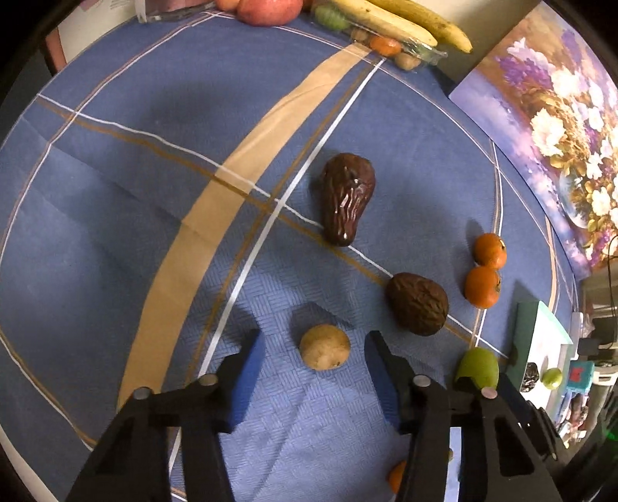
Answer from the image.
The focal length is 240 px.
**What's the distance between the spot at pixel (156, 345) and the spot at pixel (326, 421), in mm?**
Between the spot at pixel (156, 345) and the spot at pixel (326, 421), the distance is 110 millimeters.

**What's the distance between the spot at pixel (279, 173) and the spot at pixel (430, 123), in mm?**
Between the spot at pixel (279, 173) and the spot at pixel (430, 123), the distance is 178 millimeters.

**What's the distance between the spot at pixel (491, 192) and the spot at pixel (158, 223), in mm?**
Between the spot at pixel (491, 192) and the spot at pixel (158, 223), the distance is 312 millimeters.

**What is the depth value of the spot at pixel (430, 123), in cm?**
In camera coordinates, the spot at pixel (430, 123) has a depth of 18.9 centimeters.

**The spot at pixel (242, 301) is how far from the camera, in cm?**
The spot at pixel (242, 301) lies at roughly 12.2 centimeters from the camera.

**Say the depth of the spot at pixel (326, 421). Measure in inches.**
The distance between the lens and the spot at pixel (326, 421) is 4.9 inches.

